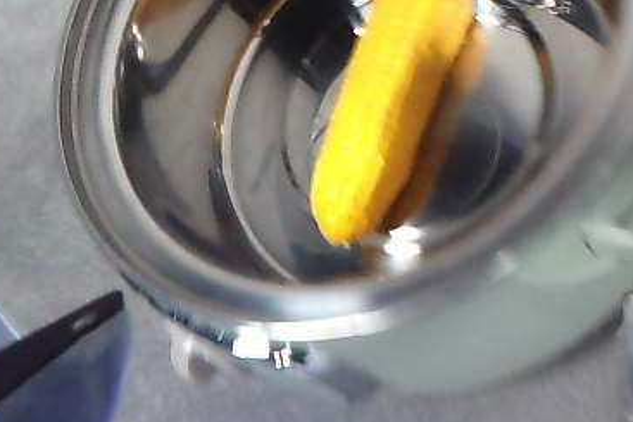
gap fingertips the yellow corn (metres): 0.185
